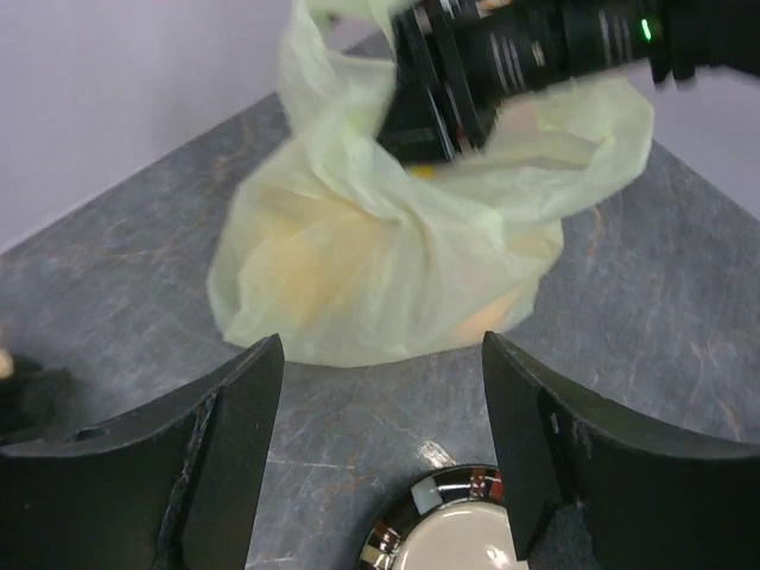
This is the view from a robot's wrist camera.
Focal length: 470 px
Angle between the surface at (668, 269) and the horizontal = 0°
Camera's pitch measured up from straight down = 25°
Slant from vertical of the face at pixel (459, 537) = 86°
